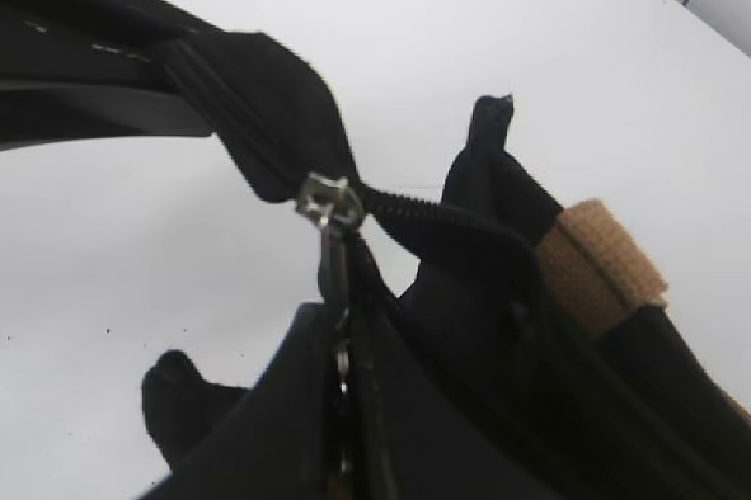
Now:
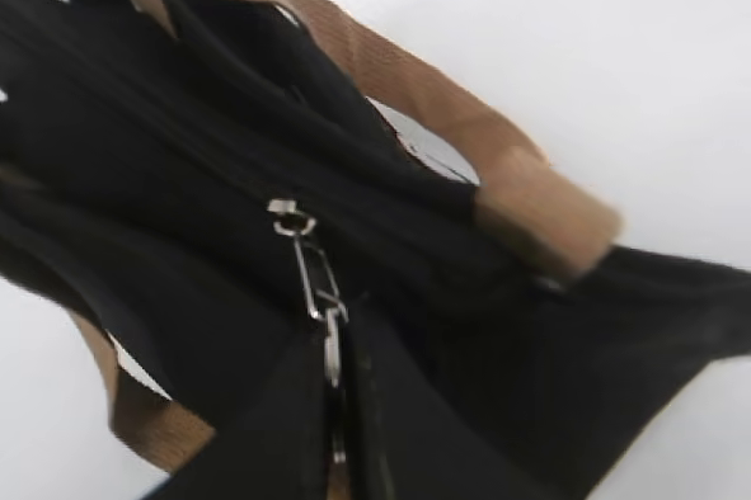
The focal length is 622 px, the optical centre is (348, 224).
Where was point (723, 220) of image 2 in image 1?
out of view
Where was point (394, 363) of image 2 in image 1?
on the gripper
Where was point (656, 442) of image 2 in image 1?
out of view
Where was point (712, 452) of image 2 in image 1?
out of view
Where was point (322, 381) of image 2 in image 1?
on the gripper
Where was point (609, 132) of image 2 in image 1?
out of view
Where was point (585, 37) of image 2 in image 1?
out of view
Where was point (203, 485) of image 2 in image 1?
on the gripper
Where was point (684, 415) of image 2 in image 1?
out of view
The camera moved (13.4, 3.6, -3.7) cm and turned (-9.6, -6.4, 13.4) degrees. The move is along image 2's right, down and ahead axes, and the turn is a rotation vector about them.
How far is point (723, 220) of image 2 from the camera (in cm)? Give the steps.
Same point in image 1: out of view, so can't triangulate
Estimated depth ~ 27.6 cm
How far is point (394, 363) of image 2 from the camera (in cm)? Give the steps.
Same point in image 1: it moves with the camera, so can't triangulate
Estimated depth ~ 9.4 cm
